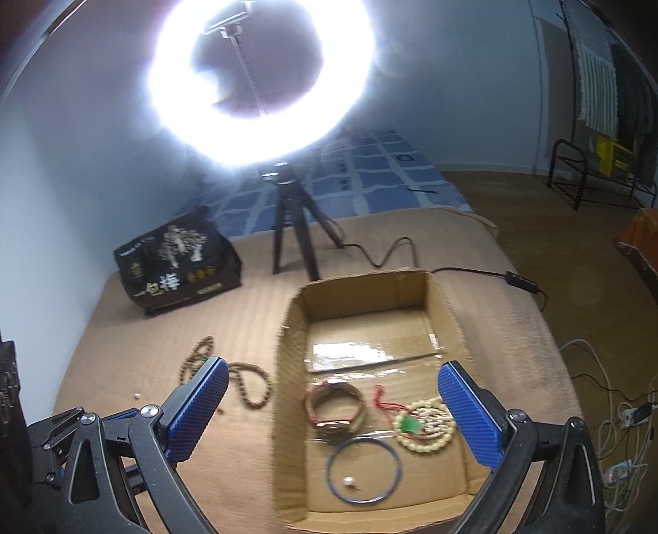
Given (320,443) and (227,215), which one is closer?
(320,443)

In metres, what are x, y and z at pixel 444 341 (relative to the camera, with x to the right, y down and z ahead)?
(0.124, 0.062, 0.252)

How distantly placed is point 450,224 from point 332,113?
33.6 cm

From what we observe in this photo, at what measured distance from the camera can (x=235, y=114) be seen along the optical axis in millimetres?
235

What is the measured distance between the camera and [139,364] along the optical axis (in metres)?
0.33

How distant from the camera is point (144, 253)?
36.1 centimetres

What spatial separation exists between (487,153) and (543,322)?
1.64 meters

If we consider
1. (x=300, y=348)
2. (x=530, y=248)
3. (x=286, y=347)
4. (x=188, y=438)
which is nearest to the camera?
(x=188, y=438)

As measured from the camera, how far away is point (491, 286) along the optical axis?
326 millimetres

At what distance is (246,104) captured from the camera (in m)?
0.23

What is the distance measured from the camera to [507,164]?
4.430 feet

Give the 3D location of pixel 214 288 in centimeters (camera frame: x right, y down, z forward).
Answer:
(-20.5, 0.6, 41.3)

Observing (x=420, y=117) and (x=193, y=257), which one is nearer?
(x=193, y=257)

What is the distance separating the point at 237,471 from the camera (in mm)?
206

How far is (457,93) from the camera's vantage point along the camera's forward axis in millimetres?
1074

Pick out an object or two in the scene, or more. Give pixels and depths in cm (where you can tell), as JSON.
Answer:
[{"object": "small white pearl", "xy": [348, 481], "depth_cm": 18.1}, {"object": "bright ring light", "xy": [262, 78]}, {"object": "thin blue bangle", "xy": [364, 469]}, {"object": "shallow open cardboard box", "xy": [287, 370], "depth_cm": 24.4}, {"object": "brown strap watch", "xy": [334, 410], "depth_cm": 24.3}]

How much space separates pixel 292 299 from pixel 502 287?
1.005ft

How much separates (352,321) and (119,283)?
0.67 m
